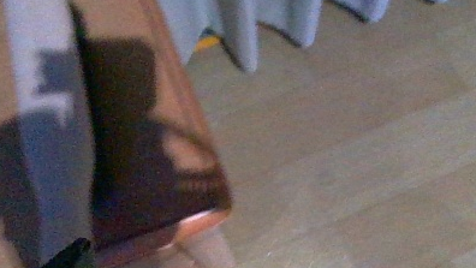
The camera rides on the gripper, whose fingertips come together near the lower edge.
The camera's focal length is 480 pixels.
Do we move right or left to line up with the brush? Format: JSON -> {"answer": "left"}
Given the gripper's current pointing direction, how far ahead of the fingertips is the brush? Give it in cm. Format: JSON -> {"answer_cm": 16.1}
